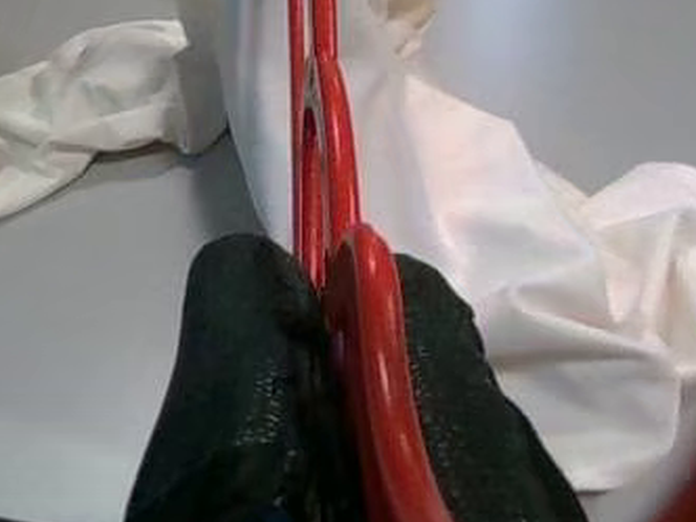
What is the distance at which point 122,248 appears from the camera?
0.346 meters

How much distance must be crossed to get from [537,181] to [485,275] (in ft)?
0.156

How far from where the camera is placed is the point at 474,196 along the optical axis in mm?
285

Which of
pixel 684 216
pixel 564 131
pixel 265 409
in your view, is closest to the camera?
pixel 265 409

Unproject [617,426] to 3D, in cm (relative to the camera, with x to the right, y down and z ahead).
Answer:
(7.9, 4.9, 26.5)

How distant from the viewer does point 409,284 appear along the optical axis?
80 millimetres

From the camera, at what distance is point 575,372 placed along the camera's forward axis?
0.259 metres

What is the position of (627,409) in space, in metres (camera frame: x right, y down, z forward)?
(0.082, 0.043, 0.263)

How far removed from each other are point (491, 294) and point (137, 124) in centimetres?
21.2

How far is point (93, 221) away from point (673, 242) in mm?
231

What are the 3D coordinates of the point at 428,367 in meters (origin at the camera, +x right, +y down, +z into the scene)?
(0.006, 0.008, 0.069)

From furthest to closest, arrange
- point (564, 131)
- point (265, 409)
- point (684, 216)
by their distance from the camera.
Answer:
point (564, 131)
point (684, 216)
point (265, 409)

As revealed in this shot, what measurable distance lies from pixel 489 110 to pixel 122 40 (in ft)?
0.649

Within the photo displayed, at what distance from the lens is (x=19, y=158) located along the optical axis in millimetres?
384

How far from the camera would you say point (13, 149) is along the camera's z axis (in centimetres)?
38.8

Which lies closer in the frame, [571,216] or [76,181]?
[571,216]

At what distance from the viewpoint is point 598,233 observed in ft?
1.039

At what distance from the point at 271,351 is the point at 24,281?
28.7 cm

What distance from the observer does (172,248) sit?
0.345 m

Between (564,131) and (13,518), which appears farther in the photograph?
(564,131)

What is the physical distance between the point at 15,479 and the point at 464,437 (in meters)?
0.227

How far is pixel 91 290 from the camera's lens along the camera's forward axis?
326 millimetres

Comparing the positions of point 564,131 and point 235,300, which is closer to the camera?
point 235,300
